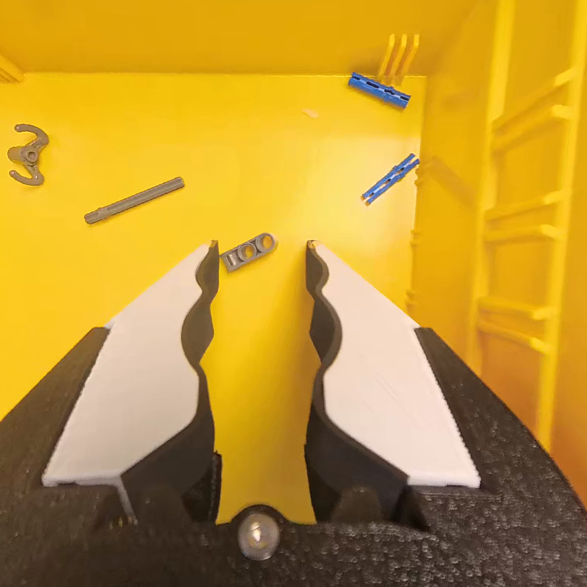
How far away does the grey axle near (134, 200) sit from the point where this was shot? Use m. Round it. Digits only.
0.15

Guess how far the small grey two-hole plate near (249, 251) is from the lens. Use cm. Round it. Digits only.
16

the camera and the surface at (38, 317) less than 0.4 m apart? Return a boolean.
true

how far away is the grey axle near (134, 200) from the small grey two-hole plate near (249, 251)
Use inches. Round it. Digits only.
2

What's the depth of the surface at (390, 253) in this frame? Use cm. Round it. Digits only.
16

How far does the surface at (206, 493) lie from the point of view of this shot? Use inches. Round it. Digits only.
6

